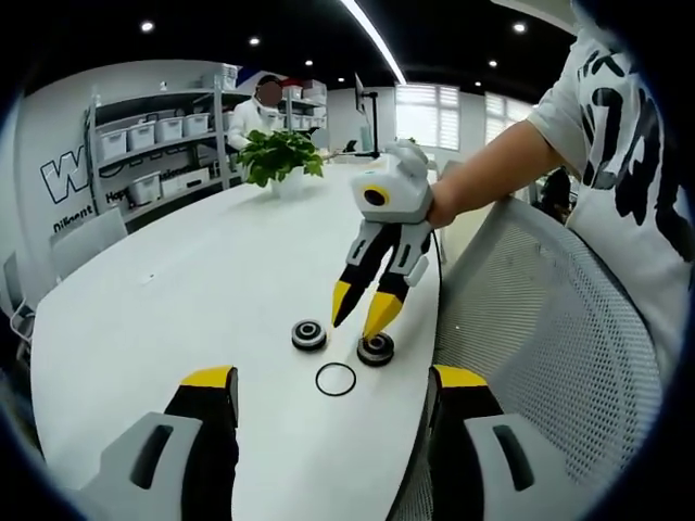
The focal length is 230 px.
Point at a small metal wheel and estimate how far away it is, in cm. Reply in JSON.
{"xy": [310, 337], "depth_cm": 26.0}
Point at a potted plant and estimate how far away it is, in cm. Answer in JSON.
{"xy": [276, 157], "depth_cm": 79.1}
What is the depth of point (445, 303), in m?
0.360
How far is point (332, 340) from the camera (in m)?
0.280
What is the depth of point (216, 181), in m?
2.161
